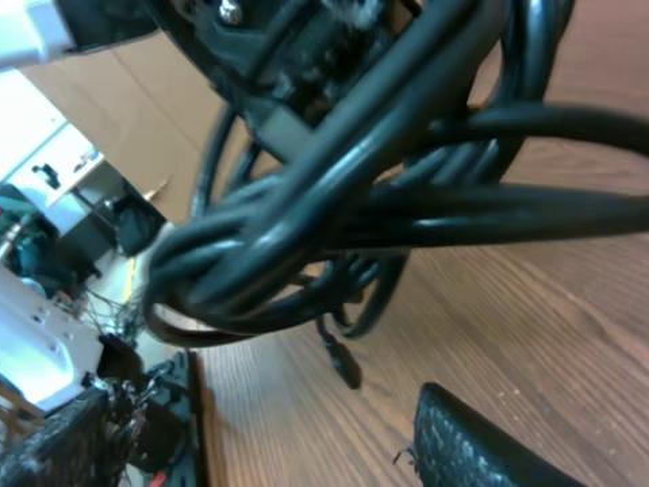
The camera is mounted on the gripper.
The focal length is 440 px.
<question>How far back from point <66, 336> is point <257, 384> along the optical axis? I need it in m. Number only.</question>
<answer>0.131</answer>
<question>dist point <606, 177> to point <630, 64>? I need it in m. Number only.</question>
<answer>0.182</answer>
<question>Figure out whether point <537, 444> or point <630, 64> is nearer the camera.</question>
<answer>point <537, 444></answer>
